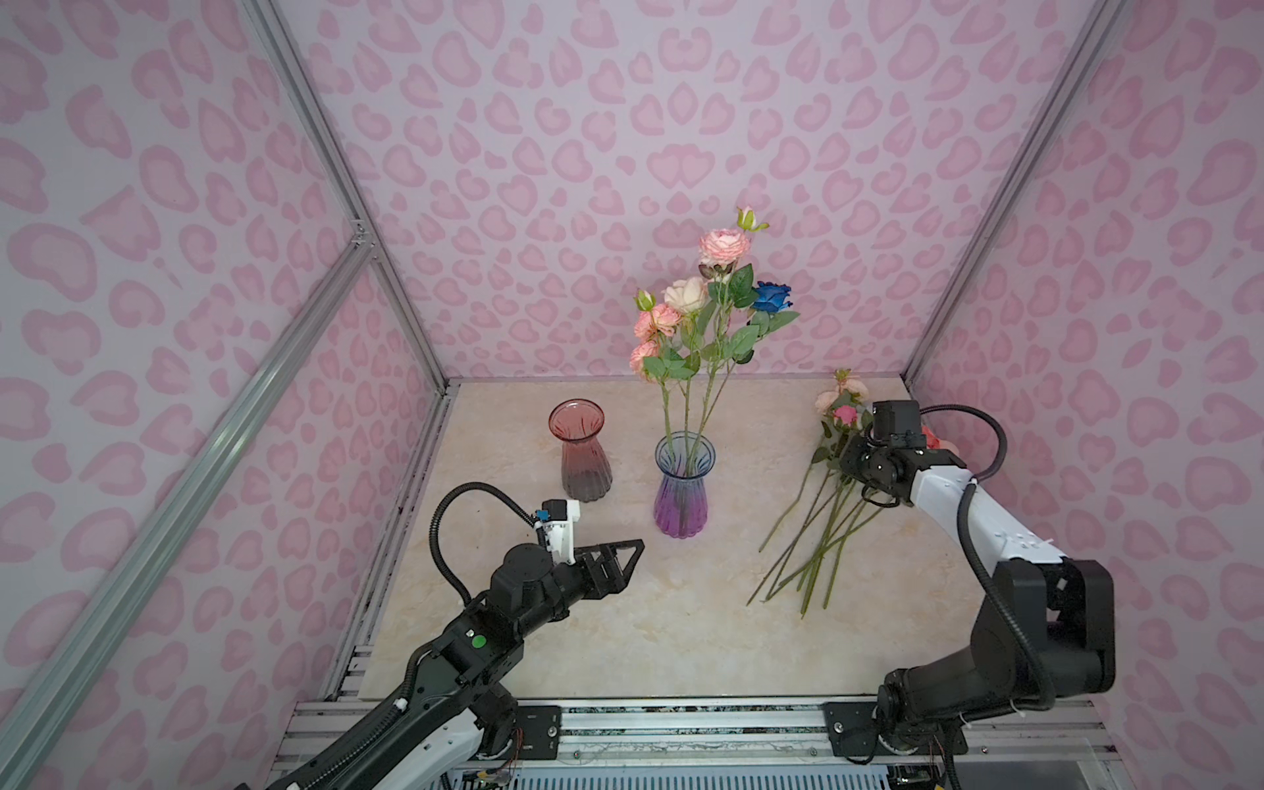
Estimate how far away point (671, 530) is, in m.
0.94
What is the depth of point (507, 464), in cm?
107.9
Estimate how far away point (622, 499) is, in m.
1.02
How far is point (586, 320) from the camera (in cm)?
114.0
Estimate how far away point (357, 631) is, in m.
0.89
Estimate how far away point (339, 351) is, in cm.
89.3
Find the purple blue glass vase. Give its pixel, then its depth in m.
(685, 459), 0.870 m
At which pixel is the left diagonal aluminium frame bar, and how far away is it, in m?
(316, 313), 0.786 m
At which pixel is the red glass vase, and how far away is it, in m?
(586, 475), 0.939 m
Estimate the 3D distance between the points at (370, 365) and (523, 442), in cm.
34.3
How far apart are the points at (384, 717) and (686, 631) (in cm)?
49.3
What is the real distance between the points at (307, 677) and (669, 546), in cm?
64.0
